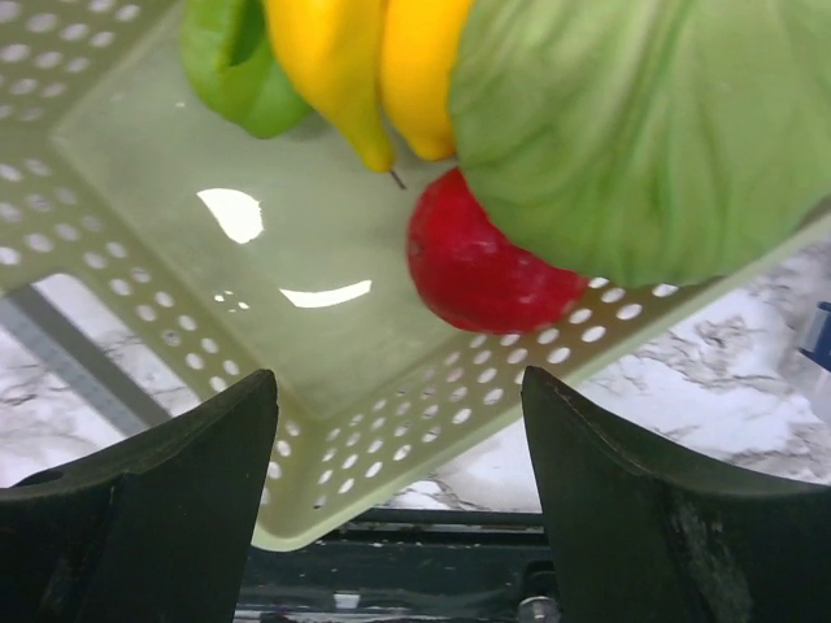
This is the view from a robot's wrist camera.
end effector tip to the red fruit distance: 5.0 cm
